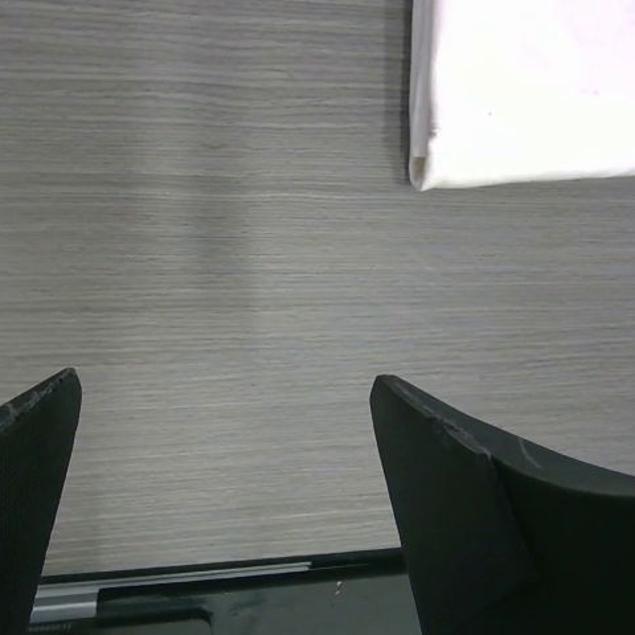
<question>How far are the gripper fingertips from the cream cloth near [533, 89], in cm? Leave out the unit.</question>
<answer>23.6</answer>
